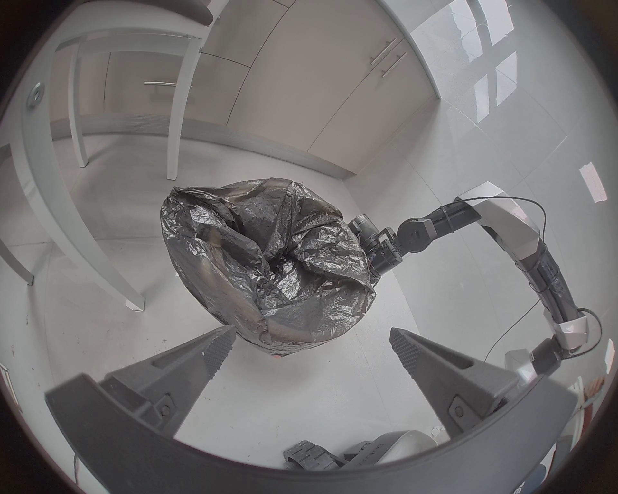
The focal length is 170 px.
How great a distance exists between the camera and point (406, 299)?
0.785 m

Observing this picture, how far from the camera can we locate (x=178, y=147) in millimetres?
321

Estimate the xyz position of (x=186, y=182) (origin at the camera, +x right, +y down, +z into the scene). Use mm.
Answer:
(-373, -197, 415)

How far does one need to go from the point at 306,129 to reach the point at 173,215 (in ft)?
2.257

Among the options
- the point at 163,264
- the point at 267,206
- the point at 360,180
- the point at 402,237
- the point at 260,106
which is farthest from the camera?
the point at 360,180

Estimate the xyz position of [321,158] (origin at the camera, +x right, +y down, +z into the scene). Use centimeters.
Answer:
(6.6, -45.6, 78.7)

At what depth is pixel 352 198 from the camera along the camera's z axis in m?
1.030

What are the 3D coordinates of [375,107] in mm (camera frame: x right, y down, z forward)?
(296, -624, 577)

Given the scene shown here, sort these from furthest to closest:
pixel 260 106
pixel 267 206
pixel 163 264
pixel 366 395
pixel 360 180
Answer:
pixel 360 180 → pixel 260 106 → pixel 366 395 → pixel 163 264 → pixel 267 206

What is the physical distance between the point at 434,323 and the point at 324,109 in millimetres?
1094

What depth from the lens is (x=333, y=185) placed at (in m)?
0.964

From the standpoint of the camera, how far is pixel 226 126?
490mm

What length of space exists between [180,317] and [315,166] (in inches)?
35.62

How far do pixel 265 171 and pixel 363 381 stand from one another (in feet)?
2.791

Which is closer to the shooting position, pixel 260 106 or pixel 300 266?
pixel 300 266

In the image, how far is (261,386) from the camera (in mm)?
279

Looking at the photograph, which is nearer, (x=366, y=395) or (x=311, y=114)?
(x=366, y=395)

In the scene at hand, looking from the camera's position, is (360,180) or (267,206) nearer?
(267,206)

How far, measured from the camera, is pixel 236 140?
58.3cm

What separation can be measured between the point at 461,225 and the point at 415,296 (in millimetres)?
688

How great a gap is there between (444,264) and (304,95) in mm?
923

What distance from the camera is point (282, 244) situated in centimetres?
26.6

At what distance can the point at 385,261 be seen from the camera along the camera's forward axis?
293 mm
